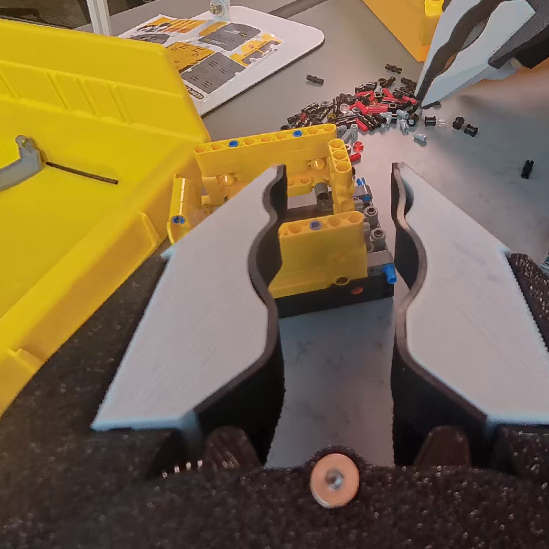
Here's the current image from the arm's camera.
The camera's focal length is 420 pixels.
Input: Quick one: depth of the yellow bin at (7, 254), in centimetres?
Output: approximately 28.8 cm
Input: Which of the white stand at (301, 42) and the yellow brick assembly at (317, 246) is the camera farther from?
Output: the white stand
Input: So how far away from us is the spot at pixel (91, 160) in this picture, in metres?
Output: approximately 0.313 m
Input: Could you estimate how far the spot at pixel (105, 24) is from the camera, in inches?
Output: approximately 13.4 in
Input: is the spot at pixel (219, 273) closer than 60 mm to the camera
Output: no
